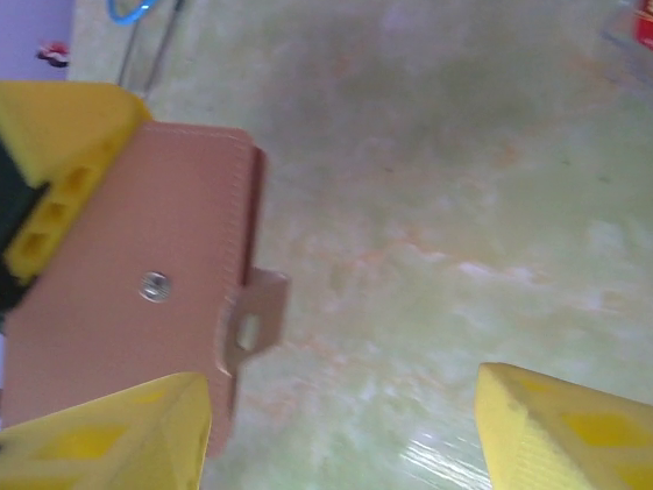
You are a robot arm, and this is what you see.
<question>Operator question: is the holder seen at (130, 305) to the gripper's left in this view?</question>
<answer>Yes</answer>
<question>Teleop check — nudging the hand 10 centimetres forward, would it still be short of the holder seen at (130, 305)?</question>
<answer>No</answer>
